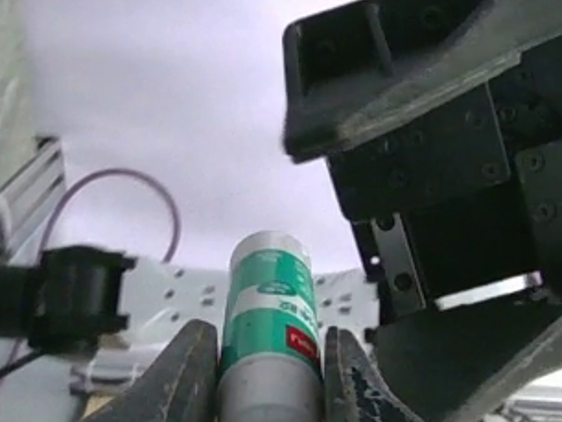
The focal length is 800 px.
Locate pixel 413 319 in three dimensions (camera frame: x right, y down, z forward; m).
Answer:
(0.038, 0.031, 0.226)

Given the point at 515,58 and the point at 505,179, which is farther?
the point at 505,179

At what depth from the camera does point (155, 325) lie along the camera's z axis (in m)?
0.61

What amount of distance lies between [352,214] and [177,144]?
68.5 centimetres

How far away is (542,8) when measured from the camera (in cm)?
19.2

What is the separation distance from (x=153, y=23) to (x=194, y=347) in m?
0.77

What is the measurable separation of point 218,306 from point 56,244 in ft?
1.22

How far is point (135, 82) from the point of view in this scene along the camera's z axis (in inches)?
34.59

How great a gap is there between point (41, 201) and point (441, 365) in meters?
0.73

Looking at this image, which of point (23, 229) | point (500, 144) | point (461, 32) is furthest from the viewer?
point (23, 229)

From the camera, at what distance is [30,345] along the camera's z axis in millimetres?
629

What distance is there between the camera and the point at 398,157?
0.761ft

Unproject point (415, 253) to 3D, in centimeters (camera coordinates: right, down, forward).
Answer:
(4.3, 1.4, 25.1)

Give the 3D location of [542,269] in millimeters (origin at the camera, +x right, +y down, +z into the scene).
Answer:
(79, 18, 236)

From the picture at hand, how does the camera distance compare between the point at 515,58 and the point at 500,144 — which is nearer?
the point at 515,58

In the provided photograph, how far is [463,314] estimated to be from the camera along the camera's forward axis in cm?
21.9

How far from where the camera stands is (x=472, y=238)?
248 millimetres

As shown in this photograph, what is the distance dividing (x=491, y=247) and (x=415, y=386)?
0.07m

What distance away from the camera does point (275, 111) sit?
0.88 metres

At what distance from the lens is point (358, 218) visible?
237mm

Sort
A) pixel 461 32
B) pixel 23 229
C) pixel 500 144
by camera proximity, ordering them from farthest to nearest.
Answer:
pixel 23 229 → pixel 500 144 → pixel 461 32

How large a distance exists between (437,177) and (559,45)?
5.5cm
